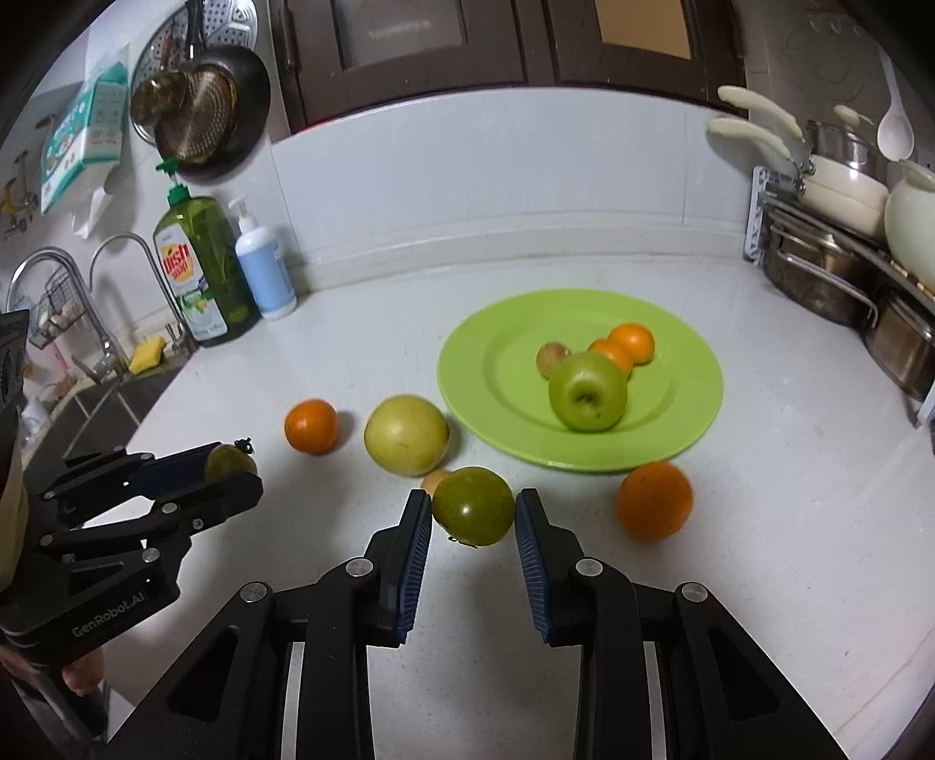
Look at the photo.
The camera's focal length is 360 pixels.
Which way does the big yellow-green fruit at 407,434 slide in the picture if it's pulled toward the green apple at 585,386, right or left?
Answer: right
From the camera's view, to catch the green apple at 585,386 before it topples sideways into the big yellow-green fruit at 407,434, put the support on its right or left side?
Answer: left
